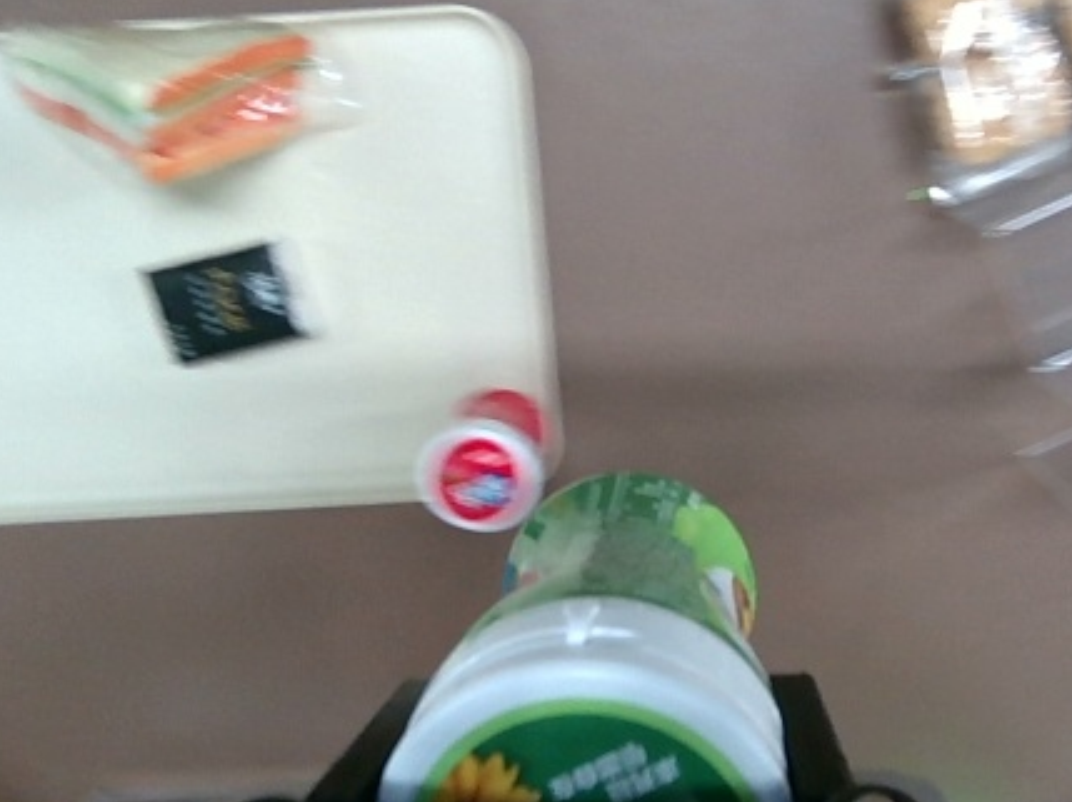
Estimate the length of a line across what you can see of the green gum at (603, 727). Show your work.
Physical size ≈ 4.7 cm
Edge pixels: (408, 727), (783, 727)
Apparent size = 783 - 408 = 375 px
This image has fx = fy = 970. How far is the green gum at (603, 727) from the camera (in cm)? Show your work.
Distance = focal length × physical size / apparent size = 970 × 4.7 / 375 = 12.2 cm
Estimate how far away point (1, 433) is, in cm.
55.3
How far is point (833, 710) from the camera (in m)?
0.610
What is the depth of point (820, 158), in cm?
52.3
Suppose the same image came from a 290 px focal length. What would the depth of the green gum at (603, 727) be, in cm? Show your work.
Distance = focal length × physical size / apparent size = 290 × 4.7 / 375 = 3.6 cm
